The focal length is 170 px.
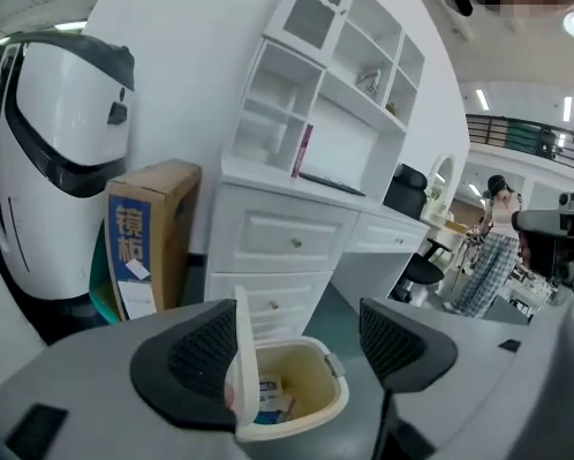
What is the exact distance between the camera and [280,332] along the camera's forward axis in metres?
0.651

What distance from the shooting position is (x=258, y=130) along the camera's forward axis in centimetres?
86.2

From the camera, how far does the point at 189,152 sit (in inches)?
33.18

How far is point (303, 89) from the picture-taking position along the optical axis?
27.66 inches

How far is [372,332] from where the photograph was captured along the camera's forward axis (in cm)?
7.5

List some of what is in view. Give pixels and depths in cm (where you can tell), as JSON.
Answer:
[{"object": "bin", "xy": [304, 392]}, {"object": "cardboard box", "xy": [144, 234], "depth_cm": 37.5}, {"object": "upright lid", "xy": [243, 362]}]

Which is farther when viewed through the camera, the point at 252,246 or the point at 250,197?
the point at 252,246

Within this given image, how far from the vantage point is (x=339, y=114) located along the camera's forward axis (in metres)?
0.971

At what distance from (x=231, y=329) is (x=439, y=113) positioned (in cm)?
241.2

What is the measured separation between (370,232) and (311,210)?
0.279 m

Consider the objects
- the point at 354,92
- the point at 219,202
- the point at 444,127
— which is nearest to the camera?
the point at 219,202

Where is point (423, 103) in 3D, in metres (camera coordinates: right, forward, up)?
(1.297, 1.107, 1.200)

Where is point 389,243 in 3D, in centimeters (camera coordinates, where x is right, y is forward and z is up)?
(43.1, 66.6, -6.6)

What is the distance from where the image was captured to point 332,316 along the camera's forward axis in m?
1.132

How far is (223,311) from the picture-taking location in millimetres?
78

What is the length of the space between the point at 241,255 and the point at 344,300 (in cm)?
116.7

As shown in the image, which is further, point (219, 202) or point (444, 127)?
point (444, 127)

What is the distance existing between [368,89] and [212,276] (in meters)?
1.226
